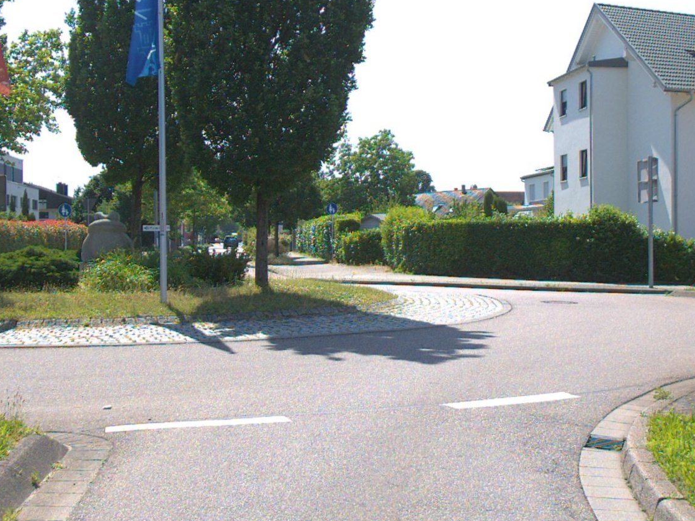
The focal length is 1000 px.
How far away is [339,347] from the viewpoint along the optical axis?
517 inches

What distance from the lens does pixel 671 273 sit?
34036 millimetres

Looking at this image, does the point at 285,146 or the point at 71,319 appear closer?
the point at 71,319

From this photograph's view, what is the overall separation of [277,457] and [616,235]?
28.6m

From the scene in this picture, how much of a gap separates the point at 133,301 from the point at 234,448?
10.3 m

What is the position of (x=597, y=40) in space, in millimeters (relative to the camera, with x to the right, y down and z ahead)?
(11258, -9445, 45175)

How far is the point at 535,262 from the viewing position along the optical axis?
1379 inches

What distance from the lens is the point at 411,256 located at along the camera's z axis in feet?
131

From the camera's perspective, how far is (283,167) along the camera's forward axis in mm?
18255

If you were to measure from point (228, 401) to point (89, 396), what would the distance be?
1.44 m

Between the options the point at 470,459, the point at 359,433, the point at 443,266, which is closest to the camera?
the point at 470,459

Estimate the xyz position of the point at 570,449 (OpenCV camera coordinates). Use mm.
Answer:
(1714, 1388, 7720)

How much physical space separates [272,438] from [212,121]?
1223 centimetres

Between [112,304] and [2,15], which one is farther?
[2,15]

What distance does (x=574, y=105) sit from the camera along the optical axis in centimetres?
4398

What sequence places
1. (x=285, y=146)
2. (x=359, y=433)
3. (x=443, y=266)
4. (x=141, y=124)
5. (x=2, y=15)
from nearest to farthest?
(x=359, y=433), (x=285, y=146), (x=2, y=15), (x=141, y=124), (x=443, y=266)

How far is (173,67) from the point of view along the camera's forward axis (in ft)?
60.1

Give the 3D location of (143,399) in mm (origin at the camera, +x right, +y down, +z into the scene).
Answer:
(-1948, 1258, 9555)

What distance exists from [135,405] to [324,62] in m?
10.4

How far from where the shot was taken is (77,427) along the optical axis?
8.31 meters

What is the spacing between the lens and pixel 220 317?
15991 mm

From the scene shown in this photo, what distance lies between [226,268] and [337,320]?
5.14m

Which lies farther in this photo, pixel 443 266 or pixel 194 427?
pixel 443 266
